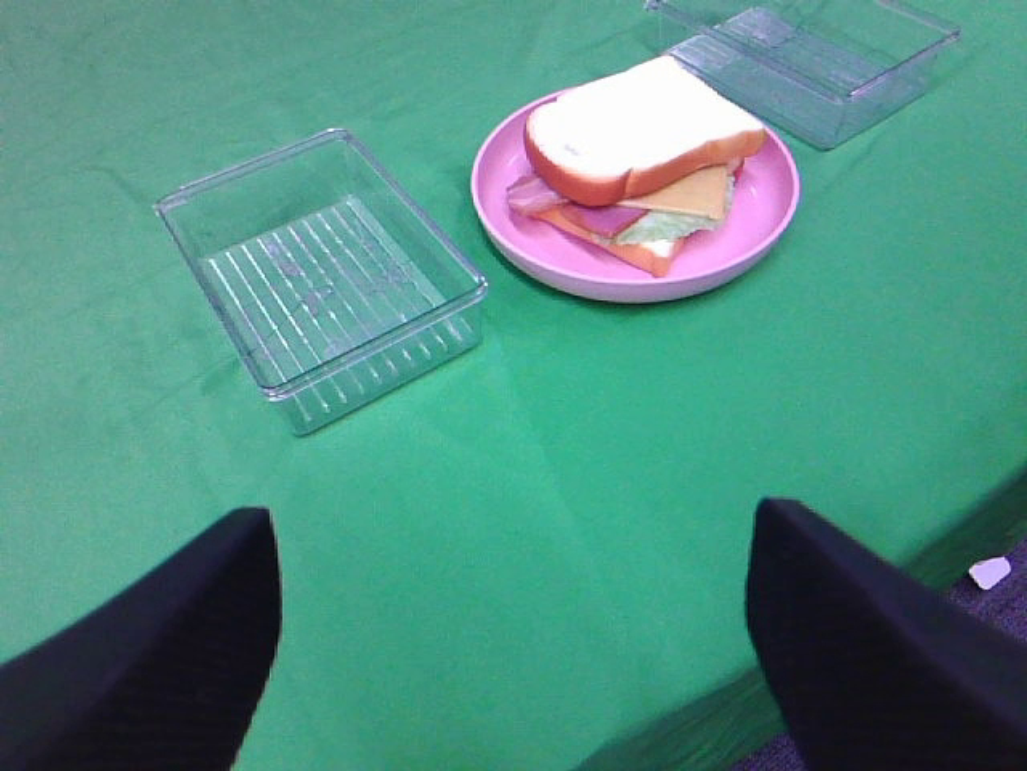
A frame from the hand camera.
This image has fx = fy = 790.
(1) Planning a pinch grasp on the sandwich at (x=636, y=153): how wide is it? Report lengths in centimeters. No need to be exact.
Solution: 14
